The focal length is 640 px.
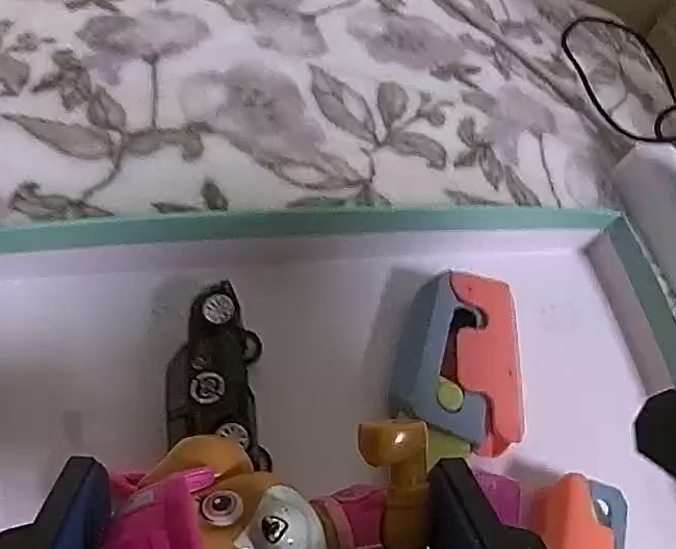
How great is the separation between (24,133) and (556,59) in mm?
357

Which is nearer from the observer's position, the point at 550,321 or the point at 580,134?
the point at 550,321

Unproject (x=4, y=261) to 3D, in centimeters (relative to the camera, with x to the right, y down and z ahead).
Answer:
(-11.8, -0.6, 20.6)

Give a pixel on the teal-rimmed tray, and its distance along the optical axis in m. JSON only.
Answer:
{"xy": [286, 221], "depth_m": 0.240}

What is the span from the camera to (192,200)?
0.26m

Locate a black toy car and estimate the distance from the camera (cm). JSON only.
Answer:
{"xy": [213, 362], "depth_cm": 19.2}

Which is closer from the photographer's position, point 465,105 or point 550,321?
point 550,321

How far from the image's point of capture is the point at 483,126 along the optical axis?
0.34m

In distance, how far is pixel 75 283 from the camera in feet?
0.73

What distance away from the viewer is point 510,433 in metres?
0.23

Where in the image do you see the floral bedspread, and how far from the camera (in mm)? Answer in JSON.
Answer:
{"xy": [57, 50], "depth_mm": 289}

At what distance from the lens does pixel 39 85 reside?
0.27 meters

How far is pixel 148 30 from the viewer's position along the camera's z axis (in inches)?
12.42

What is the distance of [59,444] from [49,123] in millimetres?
150

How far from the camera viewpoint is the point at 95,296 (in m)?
0.22

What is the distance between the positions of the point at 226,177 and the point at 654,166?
0.809ft

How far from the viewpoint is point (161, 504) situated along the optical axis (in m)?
0.09

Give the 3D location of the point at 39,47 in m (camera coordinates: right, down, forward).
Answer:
(-0.149, -0.119, 0.287)

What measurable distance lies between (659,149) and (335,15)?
214 mm

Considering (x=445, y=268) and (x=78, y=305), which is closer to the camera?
(x=78, y=305)
